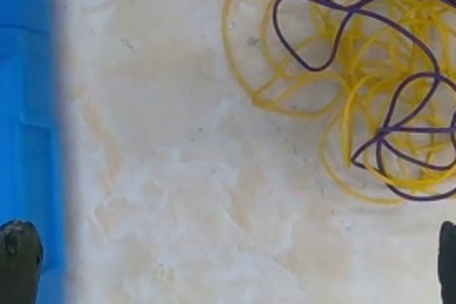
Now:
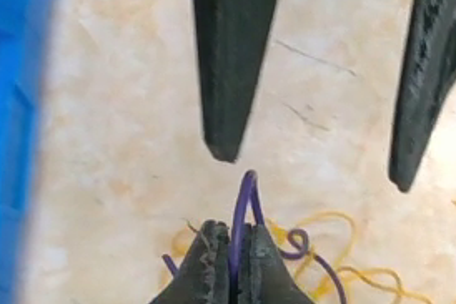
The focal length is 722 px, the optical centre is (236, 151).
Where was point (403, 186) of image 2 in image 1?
moved
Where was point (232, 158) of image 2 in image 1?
moved
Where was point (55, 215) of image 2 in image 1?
out of view
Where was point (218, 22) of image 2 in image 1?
moved
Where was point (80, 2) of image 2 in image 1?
out of view
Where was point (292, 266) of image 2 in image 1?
out of view
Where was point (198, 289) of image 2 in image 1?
on the gripper
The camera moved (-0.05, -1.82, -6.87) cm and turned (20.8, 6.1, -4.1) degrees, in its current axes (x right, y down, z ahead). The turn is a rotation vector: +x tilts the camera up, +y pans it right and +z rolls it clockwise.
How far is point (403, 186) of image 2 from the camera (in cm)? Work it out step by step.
In image 1: it moved, so can't triangulate
Depth by eye: about 16.2 cm
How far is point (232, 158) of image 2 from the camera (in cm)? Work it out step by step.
In image 1: it moved, so can't triangulate
Depth by eye: about 17.9 cm
